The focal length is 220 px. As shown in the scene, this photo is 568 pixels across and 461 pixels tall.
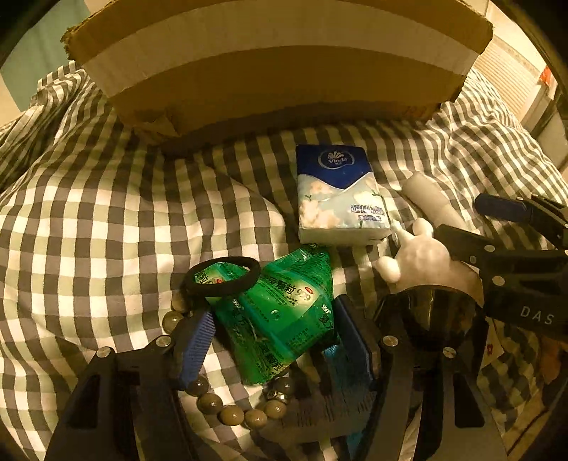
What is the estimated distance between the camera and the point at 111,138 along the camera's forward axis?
0.121 m

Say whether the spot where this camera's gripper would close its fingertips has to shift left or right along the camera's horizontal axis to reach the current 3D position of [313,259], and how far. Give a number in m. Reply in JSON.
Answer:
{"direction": "right", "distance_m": 0.020}

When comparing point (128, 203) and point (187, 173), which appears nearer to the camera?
point (128, 203)

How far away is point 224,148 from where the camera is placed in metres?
0.159

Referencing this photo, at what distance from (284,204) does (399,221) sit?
0.080 metres

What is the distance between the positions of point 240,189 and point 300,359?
4.22 inches

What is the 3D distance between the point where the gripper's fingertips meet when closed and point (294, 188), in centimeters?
7.5

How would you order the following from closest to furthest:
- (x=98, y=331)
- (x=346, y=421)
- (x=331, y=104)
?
1. (x=98, y=331)
2. (x=346, y=421)
3. (x=331, y=104)

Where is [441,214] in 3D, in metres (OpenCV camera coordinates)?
(0.118, -0.020, 0.122)

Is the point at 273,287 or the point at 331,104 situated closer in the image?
the point at 273,287

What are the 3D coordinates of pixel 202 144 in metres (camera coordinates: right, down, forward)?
(-0.057, -0.076, 0.151)

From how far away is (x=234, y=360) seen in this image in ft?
0.342

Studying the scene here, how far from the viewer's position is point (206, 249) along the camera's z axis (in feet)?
0.396

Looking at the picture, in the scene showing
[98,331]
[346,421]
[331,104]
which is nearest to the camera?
[98,331]

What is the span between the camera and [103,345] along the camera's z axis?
65 millimetres

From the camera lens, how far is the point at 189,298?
0.100 meters

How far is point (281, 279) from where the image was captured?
0.101m

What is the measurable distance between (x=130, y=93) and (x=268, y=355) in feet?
0.496

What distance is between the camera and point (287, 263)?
0.112 metres

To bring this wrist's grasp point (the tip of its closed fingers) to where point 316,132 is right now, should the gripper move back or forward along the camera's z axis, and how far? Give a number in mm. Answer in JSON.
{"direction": "forward", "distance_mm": 26}

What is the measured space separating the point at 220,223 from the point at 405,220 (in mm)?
122

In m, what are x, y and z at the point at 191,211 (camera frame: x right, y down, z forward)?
(-0.052, -0.019, 0.127)

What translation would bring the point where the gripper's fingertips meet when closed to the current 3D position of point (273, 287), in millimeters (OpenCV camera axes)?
(-1, -15, -33)

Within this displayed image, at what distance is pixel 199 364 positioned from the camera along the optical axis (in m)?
0.077

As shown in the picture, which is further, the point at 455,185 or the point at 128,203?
the point at 455,185

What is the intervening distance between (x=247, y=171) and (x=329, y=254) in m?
0.083
